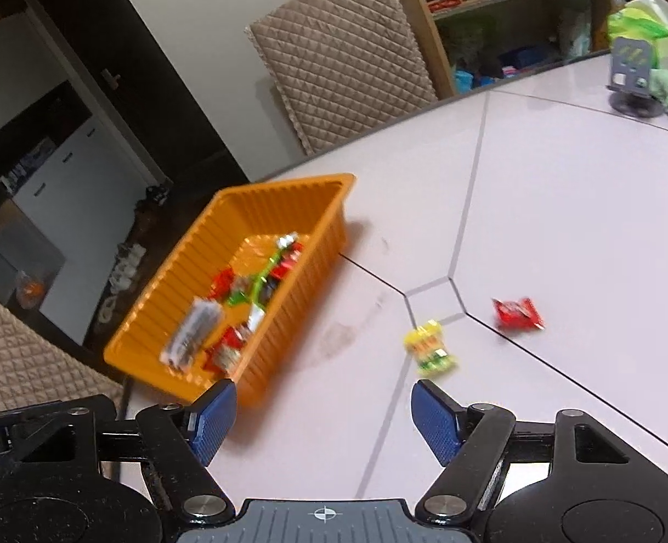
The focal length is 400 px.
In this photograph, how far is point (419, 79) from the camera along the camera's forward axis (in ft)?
3.58

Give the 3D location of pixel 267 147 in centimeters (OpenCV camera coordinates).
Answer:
(-24.8, -47.1, 149.4)

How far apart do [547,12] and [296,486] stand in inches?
62.20

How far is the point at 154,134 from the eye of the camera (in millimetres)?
2857

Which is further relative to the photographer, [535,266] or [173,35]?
[173,35]

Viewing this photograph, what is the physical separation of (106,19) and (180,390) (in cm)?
306.8

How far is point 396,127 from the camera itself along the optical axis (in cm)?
60.6

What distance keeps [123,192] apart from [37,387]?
87.33 inches

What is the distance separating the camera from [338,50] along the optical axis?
1044 millimetres

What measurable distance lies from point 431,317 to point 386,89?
37.89 inches

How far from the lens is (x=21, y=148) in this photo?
1874mm

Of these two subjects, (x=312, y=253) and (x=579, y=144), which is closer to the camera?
(x=312, y=253)

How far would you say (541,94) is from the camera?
0.52 meters

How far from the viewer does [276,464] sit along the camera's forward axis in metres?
0.31

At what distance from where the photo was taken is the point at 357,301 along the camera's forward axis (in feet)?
1.29

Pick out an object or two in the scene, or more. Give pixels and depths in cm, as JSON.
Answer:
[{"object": "yellow-green packet", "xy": [429, 347], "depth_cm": 31.2}, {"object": "small red packet", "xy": [518, 314], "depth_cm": 29.0}, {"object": "orange tray", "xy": [193, 260], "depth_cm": 48.9}]

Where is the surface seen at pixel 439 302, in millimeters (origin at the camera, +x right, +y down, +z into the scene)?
(93, 27, 353)

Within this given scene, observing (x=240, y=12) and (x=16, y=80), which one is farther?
(x=16, y=80)
